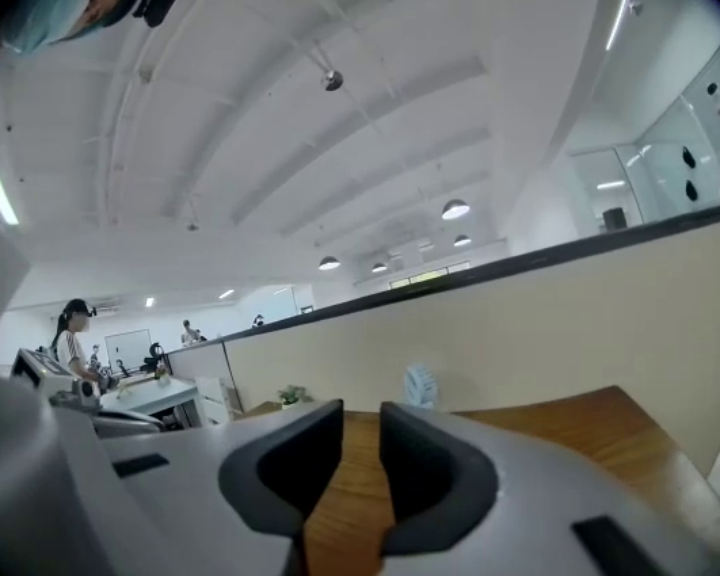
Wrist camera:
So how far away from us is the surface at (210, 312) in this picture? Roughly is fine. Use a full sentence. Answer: The depth of the surface at (210, 312) is 612 centimetres.
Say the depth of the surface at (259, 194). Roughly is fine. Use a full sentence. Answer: Looking through the camera, the surface at (259, 194) is about 370 centimetres away.
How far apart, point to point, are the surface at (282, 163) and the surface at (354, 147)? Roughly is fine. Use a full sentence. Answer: The surface at (354, 147) lies at a distance from the surface at (282, 163) of about 127 centimetres.
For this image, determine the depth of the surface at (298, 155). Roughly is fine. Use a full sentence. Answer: The surface at (298, 155) appears at a camera distance of 313 centimetres.
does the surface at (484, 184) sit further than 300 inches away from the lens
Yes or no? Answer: No
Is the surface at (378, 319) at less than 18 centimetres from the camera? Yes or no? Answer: No
